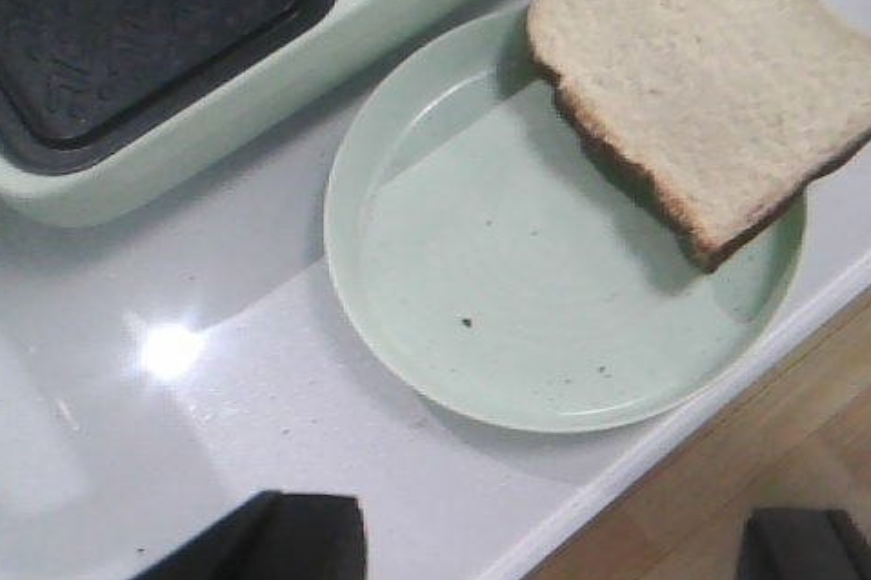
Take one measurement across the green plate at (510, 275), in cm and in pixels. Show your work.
Actual size: about 17.6 cm
Opposite edges: (354, 123), (721, 371)
Size in the image = sqrt((721 - 354)^2 + (371 - 123)^2) = 443 px
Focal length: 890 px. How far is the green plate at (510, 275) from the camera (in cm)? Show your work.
Distance from the camera = focal length * actual size / size in the image = 890 * 17.6 / 443 = 35.4 cm
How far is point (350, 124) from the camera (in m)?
0.381
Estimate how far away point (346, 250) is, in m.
0.346
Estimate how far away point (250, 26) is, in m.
0.330
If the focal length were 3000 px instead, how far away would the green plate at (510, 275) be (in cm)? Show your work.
Distance from the camera = focal length * actual size / size in the image = 3000 * 17.6 / 443 = 119.2 cm
